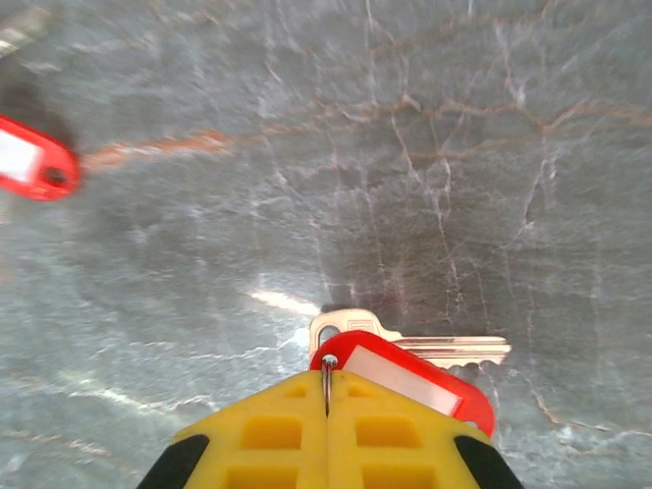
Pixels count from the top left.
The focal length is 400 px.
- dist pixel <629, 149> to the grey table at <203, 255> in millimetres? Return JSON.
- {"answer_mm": 114}
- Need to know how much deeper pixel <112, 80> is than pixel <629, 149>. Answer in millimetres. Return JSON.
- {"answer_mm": 23}
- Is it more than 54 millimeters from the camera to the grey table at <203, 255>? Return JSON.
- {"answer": true}
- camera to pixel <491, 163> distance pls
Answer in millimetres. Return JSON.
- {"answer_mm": 97}
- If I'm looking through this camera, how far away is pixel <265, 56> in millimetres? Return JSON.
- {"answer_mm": 103}
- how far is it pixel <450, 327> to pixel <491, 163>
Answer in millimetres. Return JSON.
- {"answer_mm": 45}
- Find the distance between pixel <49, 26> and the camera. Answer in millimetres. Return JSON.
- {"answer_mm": 113}
